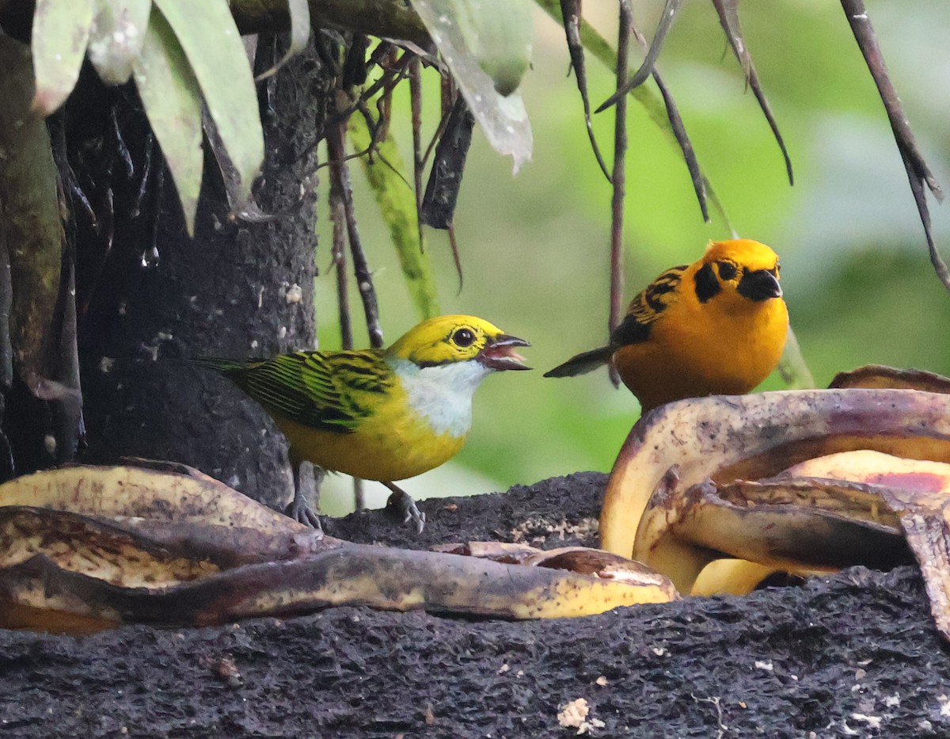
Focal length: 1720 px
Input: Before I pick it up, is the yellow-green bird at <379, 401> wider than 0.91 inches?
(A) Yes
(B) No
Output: A
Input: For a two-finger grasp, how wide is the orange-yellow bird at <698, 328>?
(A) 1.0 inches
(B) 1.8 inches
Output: B
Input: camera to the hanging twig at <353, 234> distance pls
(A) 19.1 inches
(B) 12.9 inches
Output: A
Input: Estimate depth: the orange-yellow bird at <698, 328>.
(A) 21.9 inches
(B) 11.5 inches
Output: A
